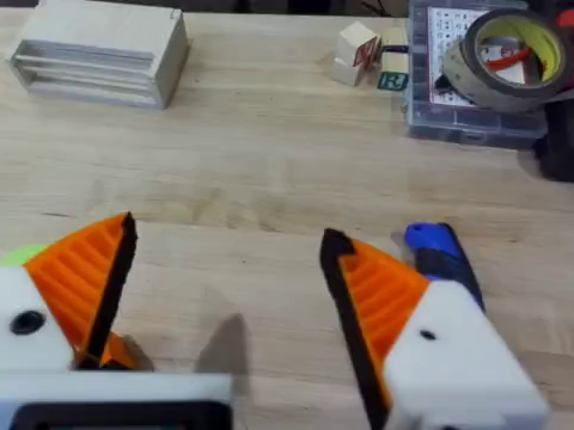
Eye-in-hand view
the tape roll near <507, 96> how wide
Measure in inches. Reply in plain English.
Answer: The real width of the tape roll near <507, 96> is roughly 4.1 in.
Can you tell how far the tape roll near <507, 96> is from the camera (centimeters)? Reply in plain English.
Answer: From the lens, the tape roll near <507, 96> is about 41.7 cm away.
